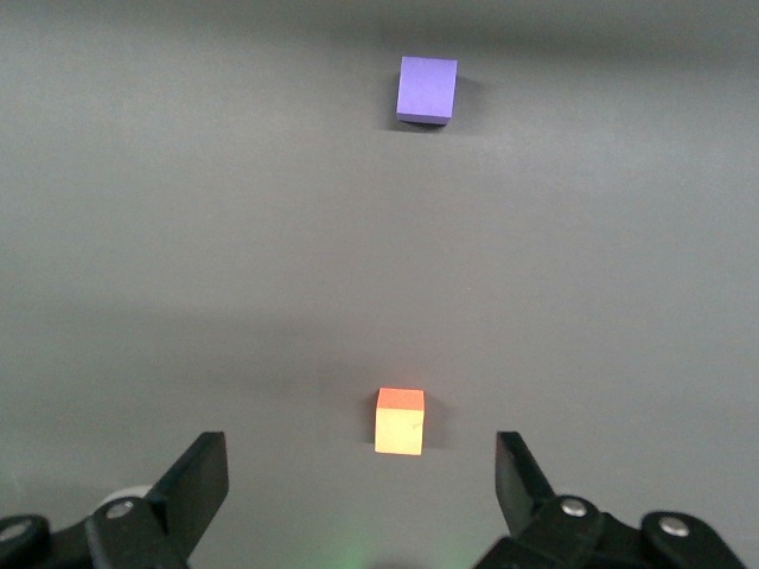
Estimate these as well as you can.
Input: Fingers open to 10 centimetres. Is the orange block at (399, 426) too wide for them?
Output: No
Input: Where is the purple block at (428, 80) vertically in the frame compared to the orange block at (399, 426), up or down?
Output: Up
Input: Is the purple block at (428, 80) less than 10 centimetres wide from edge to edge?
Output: Yes
